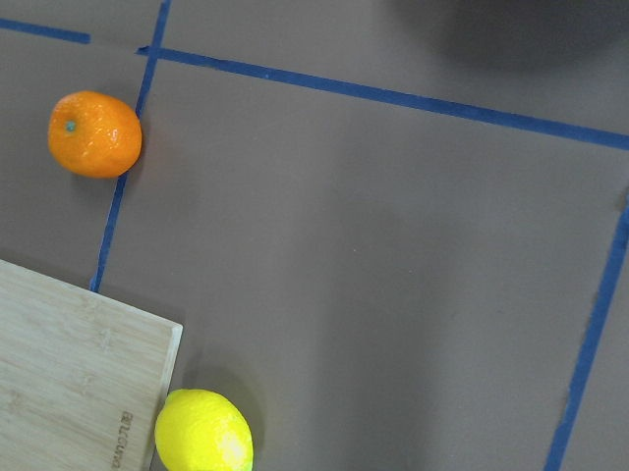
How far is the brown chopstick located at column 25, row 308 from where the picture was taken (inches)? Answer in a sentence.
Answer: I don't see a brown chopstick.
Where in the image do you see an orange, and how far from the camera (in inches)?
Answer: column 95, row 133, 14.4in
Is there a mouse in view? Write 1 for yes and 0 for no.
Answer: 0
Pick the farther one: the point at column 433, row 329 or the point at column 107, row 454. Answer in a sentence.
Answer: The point at column 107, row 454 is further.
